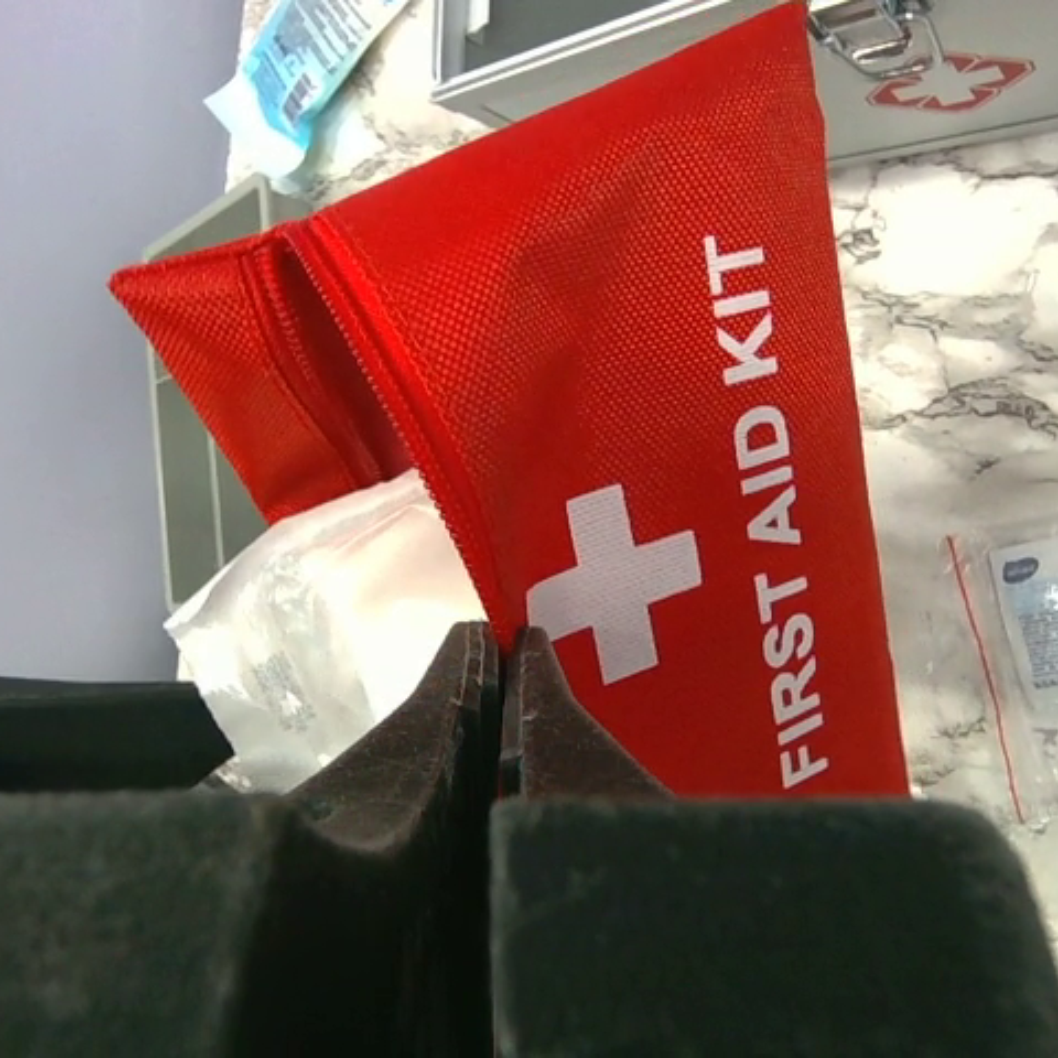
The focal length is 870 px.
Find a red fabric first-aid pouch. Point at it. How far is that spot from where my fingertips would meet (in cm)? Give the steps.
Where the fingertips would meet: at (506, 648), depth ≈ 14.9 cm
Red fabric first-aid pouch: at (574, 318), depth ≈ 13.8 cm
Ahead = object depth - fingertip depth = 13.8 - 14.9 = -1.1 cm
Right of the fingertips ≈ 1.1 cm
Down from the fingertips ≈ -5.4 cm
Distance = √(ahead² + right² + down²) = √((-1.1)² + 1.1² + (-5.4)²) = 5.6 cm
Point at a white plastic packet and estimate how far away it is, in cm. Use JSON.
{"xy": [316, 633], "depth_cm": 17.7}
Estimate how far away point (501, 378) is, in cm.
13.3
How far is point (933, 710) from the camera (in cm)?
28.2
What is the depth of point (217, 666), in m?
0.184
